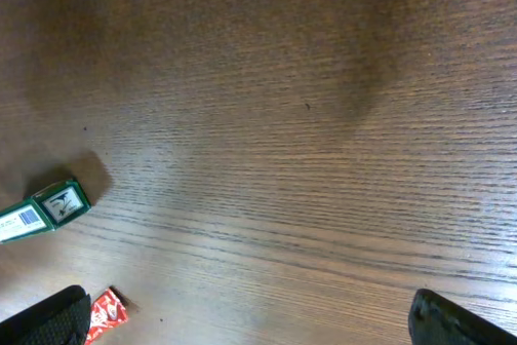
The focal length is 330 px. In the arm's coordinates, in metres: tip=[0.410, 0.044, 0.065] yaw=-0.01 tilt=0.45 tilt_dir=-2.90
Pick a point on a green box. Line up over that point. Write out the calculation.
Green box: pixel (58, 203)
Spot straight below the gripper: (316, 186)
Error right in the picture ≈ -0.169 m
Error up in the picture ≈ -0.050 m
Picture right, in the arm's axes = (cos(yaw), sin(yaw)) = (cos(-0.01), sin(-0.01)) = (1.000, -0.010)
Picture up, in the arm's axes = (-sin(yaw), cos(yaw)) = (0.010, 1.000)
Move = error right * picture right + error up * picture up = -0.169 * (1.000, -0.010) + (-0.050) * (0.010, 1.000) = (-0.170, -0.048) m
Target = tip + move = (0.410, 0.044) + (-0.170, -0.048) = (0.240, -0.004) m
Length of the move = sqrt((-0.170)^2 + (-0.048)^2) = 0.177 m
Lined up before moving (within 0.02 m)? 0.177 >= 0.02, so no
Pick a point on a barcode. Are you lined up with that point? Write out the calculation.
Barcode: pixel (29, 216)
Spot straight below the gripper: (316, 186)
Error right in the picture ≈ -0.185 m
Error up in the picture ≈ -0.057 m
Picture right, in the arm's axes = (cos(yaw), sin(yaw)) = (cos(-0.01), sin(-0.01)) = (1.000, -0.010)
Picture up, in the arm's axes = (-sin(yaw), cos(yaw)) = (0.010, 1.000)
Move = error right * picture right + error up * picture up = -0.185 * (1.000, -0.010) + (-0.057) * (0.010, 1.000) = (-0.186, -0.055) m
Target = tip + move = (0.410, 0.044) + (-0.186, -0.055) = (0.224, -0.011) m
Length of the move = sqrt((-0.186)^2 + (-0.055)^2) = 0.194 m
Lined up (within 0.02 m)? 0.194 >= 0.02, so no
